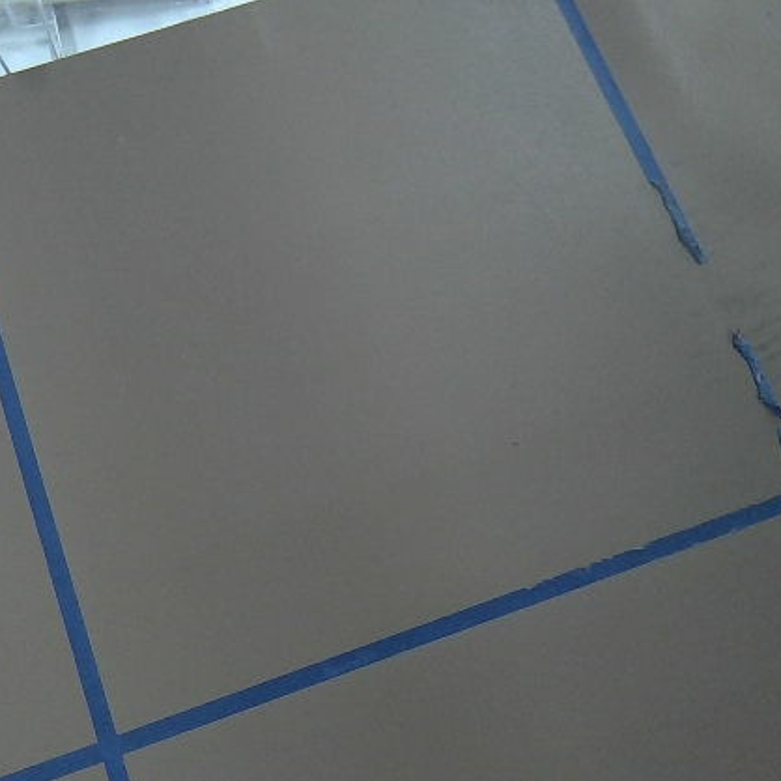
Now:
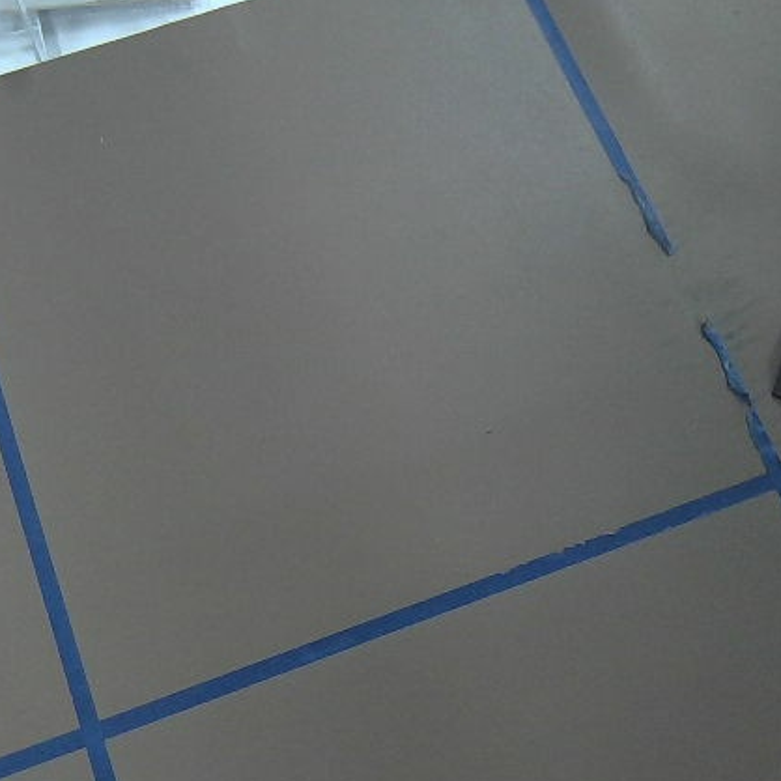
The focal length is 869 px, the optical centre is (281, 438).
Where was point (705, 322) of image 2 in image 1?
[736, 333]
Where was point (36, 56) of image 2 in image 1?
[52, 53]
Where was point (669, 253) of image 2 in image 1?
[701, 261]
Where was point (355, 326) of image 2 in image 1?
[380, 333]
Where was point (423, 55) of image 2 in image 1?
[449, 55]
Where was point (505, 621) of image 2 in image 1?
[531, 637]
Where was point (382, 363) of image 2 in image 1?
[406, 372]
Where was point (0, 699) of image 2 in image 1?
[16, 712]
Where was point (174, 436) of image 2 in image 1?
[194, 444]
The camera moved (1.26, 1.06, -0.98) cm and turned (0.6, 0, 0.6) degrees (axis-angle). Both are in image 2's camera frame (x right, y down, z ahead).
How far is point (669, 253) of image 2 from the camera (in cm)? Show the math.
Same point in image 1: (701, 261)
Lens distortion: small
Without the rotation = (701, 261) rotated by (-0.6, 0, -0.6) degrees = (698, 266)
Disparity in x = 698 - 669 = 29 px
Pixels from centre = 698 - 281 = 417 px
Depth = (focal length * move right - pixels from centre * move ahead) / disparity = (869 * 1.26 - 417 * (-0.98)) / 29 = (1094.94 - (-408.66)) / 29 = 1503.6 / 29 = 51.8 cm
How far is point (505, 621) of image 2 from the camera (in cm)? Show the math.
Same point in image 1: (531, 637)
Lens distortion: small
Without the rotation = (531, 637) rotated by (-0.6, 0, -0.6) degrees = (534, 644)
Disparity in x = 534 - 505 = 29 px
Pixels from centre = 534 - 281 = 253 px
Depth = (focal length * move right - pixels from centre * move ahead) / disparity = (869 * 1.26 - 253 * (-0.98)) / 29 = (1094.94 - (-247.94)) / 29 = 1342.88 / 29 = 46.3 cm
